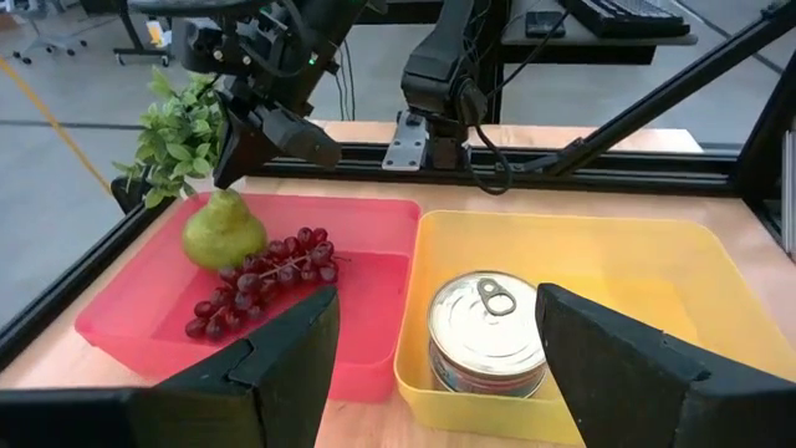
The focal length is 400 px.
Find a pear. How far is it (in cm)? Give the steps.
Pixel: (222, 232)
Edges: (190, 258), (249, 212)
Span in the image = sqrt((249 - 190)**2 + (258 - 212)**2) = 75 px
Physical span ~ 7.0 cm
Depth = focal length * physical span / span in the image = 400 * 7.0 / 75 = 37.3 cm
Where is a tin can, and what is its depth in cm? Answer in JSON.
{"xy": [485, 344], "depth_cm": 25.7}
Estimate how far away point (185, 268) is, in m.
0.420
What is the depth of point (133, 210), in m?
0.509
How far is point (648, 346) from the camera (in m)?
0.068
